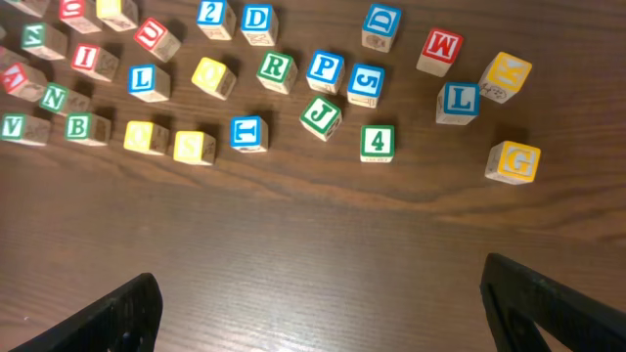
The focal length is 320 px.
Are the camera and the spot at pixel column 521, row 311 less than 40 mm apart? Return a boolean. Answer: False
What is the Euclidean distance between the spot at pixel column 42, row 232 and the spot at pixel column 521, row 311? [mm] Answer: 472
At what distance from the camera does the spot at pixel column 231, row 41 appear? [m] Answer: 0.363
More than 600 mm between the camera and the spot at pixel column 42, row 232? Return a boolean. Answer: False
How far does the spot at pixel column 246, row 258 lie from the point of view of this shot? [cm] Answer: 33.0
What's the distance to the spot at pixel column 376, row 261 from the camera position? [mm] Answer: 310
